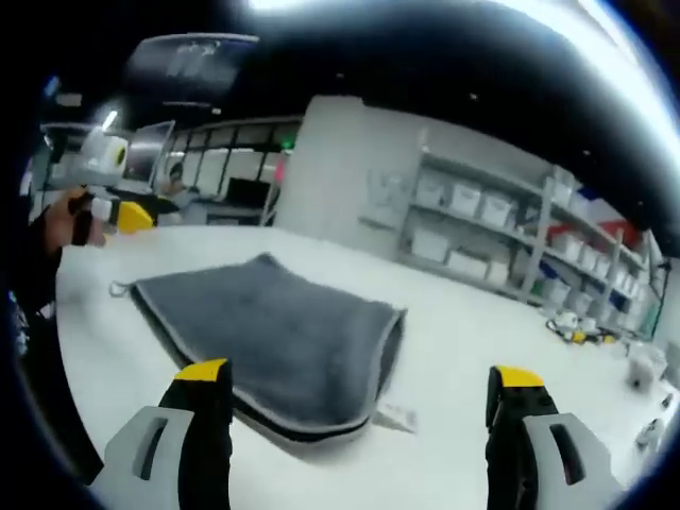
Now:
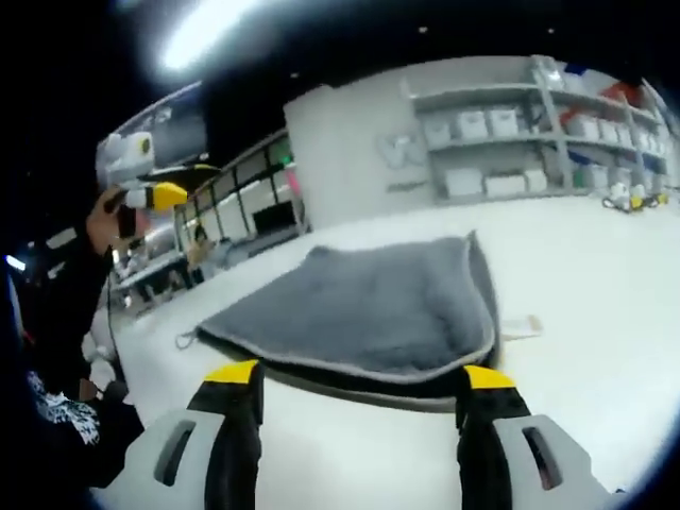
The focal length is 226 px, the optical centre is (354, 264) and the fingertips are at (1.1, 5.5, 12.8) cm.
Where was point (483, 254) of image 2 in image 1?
[404, 330]
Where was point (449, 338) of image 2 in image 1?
[332, 403]
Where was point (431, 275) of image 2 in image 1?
[348, 336]
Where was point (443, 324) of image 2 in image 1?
[333, 388]
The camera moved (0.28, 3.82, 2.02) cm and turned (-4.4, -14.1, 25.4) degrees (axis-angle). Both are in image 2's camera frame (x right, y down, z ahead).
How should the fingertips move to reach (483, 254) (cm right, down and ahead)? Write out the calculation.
Match in image 1: (404, 330)
Lens distortion: too large to triangulate
Depth by eye ≈ 26.3 cm
Right of the camera ≈ 17.1 cm
Down from the camera ≈ -1.4 cm
From the fingertips = (right, down, depth) - fingertips = (17.1, -1.4, 26.3) - (1.1, 5.5, 12.8) = (16.0, -6.9, 13.5) cm
Between the fingers? no
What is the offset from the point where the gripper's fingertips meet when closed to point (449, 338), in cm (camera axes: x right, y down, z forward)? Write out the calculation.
Match in image 1: (332, 403)
Lens distortion: too large to triangulate
Depth by eye ≈ 13.9 cm
Right of the camera ≈ 6.5 cm
Down from the camera ≈ 5.0 cm
From the fingertips = (right, down, depth) - fingertips = (6.5, 5.0, 13.9) - (1.1, 5.5, 12.8) = (5.4, -0.5, 1.1) cm
Between the fingers? no
